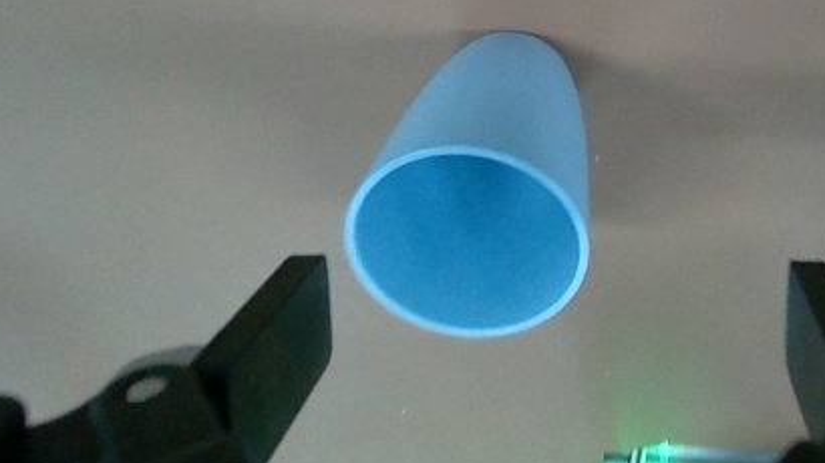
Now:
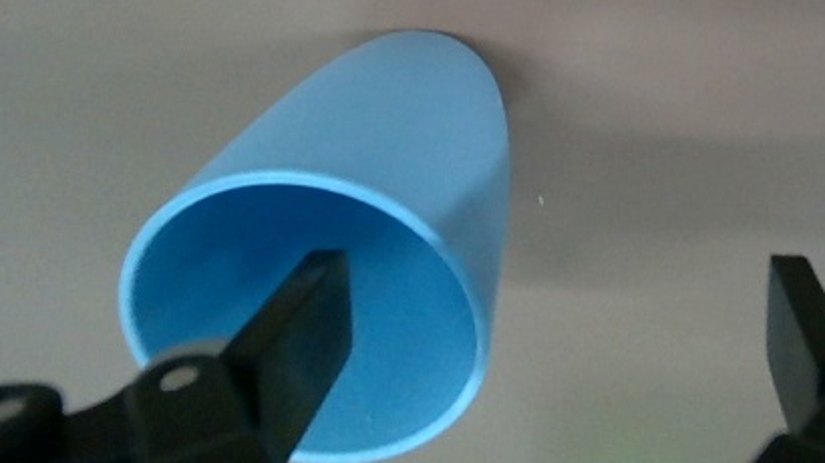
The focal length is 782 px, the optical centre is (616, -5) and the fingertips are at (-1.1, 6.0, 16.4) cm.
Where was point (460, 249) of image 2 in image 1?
[572, 197]
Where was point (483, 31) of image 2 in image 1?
[559, 30]
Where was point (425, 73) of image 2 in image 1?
[522, 65]
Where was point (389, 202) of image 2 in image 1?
[527, 166]
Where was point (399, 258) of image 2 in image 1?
[526, 205]
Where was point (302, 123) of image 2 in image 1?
[452, 109]
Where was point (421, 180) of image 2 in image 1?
[542, 149]
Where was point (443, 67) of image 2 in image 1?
[533, 60]
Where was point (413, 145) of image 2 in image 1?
[532, 125]
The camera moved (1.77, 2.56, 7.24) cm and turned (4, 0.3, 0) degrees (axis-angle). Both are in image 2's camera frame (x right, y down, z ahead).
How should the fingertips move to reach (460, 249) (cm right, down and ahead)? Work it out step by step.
Match in image 1: (572, 197)
Lens distortion: small
With the camera's turn undone = (572, 197) rotated by (-4, -0.3, 0) degrees = (567, 256)
Disparity in x = 567 − 460 = 107 px
Pixels from centre = 567 − 616 = -49 px
Depth = (focal length × move right − pixels from centre × move ahead) ÷ disparity = (782 × 1.77 − (-49) × 7.24) ÷ 107 = (1384.14 − (-354.76)) ÷ 107 = 1738.9 ÷ 107 = 16.3 cm
Right of the camera = (x − centre x) × depth ÷ focal length = (460 − 616) × 16.3 ÷ 782 = -3.3 cm
Down from the camera = (y − centre y) × depth ÷ focal length = (249 − (-5)) × 16.3 ÷ 782 = 5.3 cm
From the fingertips = (right, down, depth) − fingertips = (-3.3, 5.3, 16.3) − (-1.1, 6.0, 16.4) = (-2.2, -0.7, -0.1) cm
Between the fingers? maybe
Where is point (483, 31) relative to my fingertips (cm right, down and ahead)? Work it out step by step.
Match in image 1: (559, 30)
Lens distortion: small
With the camera's turn undone = (559, 30) rotated by (-4, -0.3, 0) degrees = (555, 85)
Disparity in x = 555 − 483 = 72 px
Pixels from centre = 555 − 616 = -61 px
Depth = (focal length × move right − pixels from centre × move ahead) ÷ disparity = (782 × 1.77 − (-61) × 7.24) ÷ 72 = (1384.14 − (-441.64)) ÷ 72 = 1825.78 ÷ 72 = 25.4 cm
Right of the camera = (x − centre x) × depth ÷ focal length = (483 − 616) × 25.4 ÷ 782 = -4.3 cm
Down from the camera = (y − centre y) × depth ÷ focal length = (31 − (-5)) × 25.4 ÷ 782 = 1.2 cm
From the fingertips = (right, down, depth) − fingertips = (-4.3, 1.2, 25.4) − (-1.1, 6.0, 16.4) = (-3.2, -4.8, 9.0) cm
Between the fingers? no
